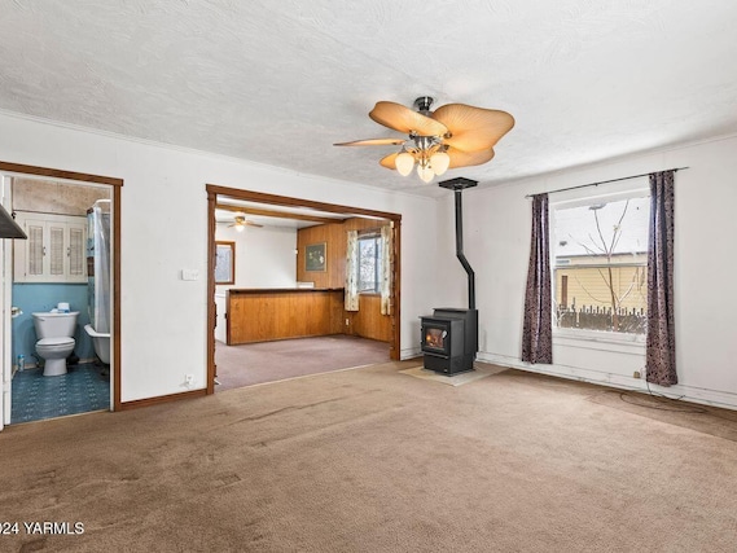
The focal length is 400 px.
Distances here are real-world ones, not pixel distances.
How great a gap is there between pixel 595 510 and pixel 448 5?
2579 millimetres

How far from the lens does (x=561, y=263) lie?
191 inches

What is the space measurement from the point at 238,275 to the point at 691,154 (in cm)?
837

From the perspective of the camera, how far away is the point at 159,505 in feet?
6.84

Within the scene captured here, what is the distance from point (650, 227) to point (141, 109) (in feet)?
15.4

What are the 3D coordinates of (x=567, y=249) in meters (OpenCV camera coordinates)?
(2.46, -0.33, 4.78)

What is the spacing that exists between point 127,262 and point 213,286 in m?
0.77

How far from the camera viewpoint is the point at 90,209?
514 cm

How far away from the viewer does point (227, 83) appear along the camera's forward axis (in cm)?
263

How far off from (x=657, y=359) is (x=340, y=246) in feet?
20.1

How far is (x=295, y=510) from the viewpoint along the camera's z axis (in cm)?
202

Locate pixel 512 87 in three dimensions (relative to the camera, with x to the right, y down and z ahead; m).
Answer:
(0.96, -1.26, 2.61)

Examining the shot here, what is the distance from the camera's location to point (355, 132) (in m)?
3.46

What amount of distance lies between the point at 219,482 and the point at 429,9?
273 cm

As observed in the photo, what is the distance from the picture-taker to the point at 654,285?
12.7 ft

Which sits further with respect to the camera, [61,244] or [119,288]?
[61,244]

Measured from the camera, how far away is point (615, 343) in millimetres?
4233

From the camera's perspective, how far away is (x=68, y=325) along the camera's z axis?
5.02 meters

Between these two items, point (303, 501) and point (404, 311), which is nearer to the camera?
point (303, 501)

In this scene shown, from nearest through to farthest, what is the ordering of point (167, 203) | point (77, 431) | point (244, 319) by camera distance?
point (77, 431) < point (167, 203) < point (244, 319)

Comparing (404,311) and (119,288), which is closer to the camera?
(119,288)

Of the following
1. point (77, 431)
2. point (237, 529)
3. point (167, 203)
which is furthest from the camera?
point (167, 203)

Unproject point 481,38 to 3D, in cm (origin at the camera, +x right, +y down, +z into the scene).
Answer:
(60, -126, 207)
